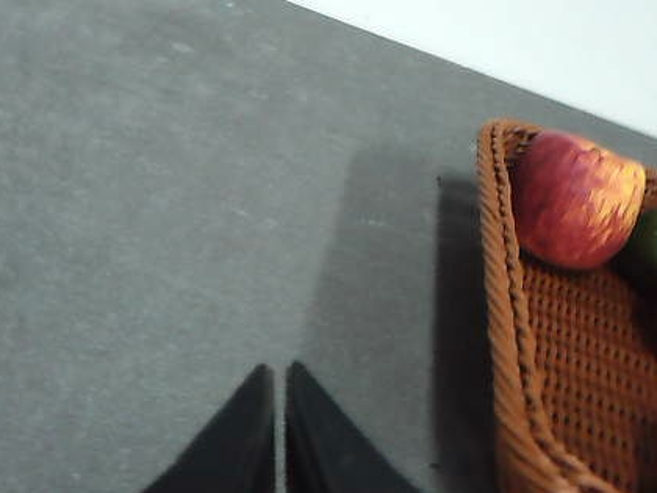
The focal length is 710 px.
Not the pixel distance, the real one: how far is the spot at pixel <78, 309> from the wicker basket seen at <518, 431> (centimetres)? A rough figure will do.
17 centimetres.
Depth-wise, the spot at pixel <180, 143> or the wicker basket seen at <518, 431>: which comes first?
The wicker basket seen at <518, 431>.
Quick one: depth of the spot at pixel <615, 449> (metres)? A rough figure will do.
0.31 metres.
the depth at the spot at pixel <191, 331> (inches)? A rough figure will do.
11 inches.
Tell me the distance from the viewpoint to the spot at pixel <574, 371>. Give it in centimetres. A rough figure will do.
34 centimetres.
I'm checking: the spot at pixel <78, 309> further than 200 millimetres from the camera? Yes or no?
Yes.
